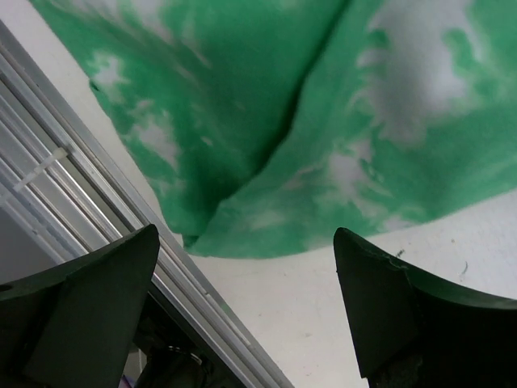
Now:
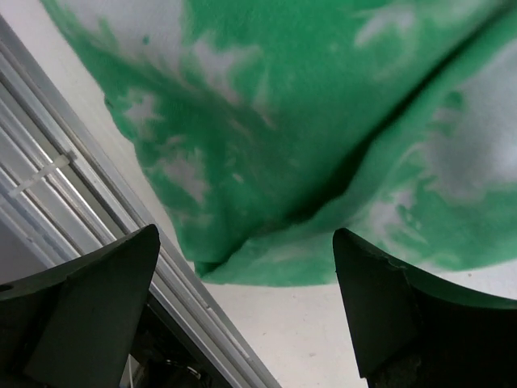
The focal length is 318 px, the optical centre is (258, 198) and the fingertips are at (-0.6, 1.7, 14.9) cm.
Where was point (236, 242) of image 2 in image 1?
[211, 208]
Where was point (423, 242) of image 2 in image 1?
[388, 196]
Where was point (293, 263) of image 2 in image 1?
[272, 230]
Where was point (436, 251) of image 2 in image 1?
[401, 204]
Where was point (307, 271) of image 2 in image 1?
[287, 238]
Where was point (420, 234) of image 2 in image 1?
[384, 187]
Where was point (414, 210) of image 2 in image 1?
[374, 163]
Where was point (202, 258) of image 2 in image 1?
[187, 231]
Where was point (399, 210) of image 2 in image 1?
[361, 165]
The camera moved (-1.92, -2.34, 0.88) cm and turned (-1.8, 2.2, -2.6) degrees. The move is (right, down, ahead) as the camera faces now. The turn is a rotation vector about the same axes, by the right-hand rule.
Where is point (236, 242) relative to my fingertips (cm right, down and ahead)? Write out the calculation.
Match in image 1: (211, 208)
Lens distortion: small
With the camera's turn undone = (211, 208) rotated by (1.8, -2.2, 2.6) degrees = (198, 196)
Parallax in y = 196 - 242 = -46 px
Pixels from centre = 196 - 198 = -2 px
Depth = (focal length * move down - pixels from centre * move ahead) / parallax = (318 * (-2.34) - (-2) * 0.88) / (-46) = (-744.12 - (-1.76)) / (-46) = -742.36 / (-46) = 16.1 cm
Right of the camera = (x - centre x) * depth / focal length = (236 - 258) * 16.1 / 318 = -1.1 cm
Down from the camera = (y - centre y) * depth / focal length = (242 - 198) * 16.1 / 318 = 2.2 cm
From the fingertips = (right, down, depth) - fingertips = (-1.1, 2.2, 16.1) - (-0.6, 1.7, 14.9) = (-0.5, 0.5, 1.2) cm
Between the fingers? maybe
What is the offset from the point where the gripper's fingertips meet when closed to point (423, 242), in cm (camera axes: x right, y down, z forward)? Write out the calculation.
Match in image 1: (388, 196)
Lens distortion: small
With the camera's turn undone = (388, 196) rotated by (1.8, -2.2, 2.6) degrees = (374, 192)
Parallax in y = 192 - 242 = -50 px
Pixels from centre = 192 - 198 = -6 px
Depth = (focal length * move down - pixels from centre * move ahead) / parallax = (318 * (-2.34) - (-6) * 0.88) / (-50) = (-744.12 - (-5.28)) / (-50) = -738.84 / (-50) = 14.8 cm
Right of the camera = (x - centre x) * depth / focal length = (423 - 258) * 14.8 / 318 = 7.7 cm
Down from the camera = (y - centre y) * depth / focal length = (242 - 198) * 14.8 / 318 = 2.0 cm
From the fingertips = (right, down, depth) - fingertips = (7.7, 2.0, 14.8) - (-0.6, 1.7, 14.9) = (8.3, 0.3, -0.1) cm
Between the fingers? no
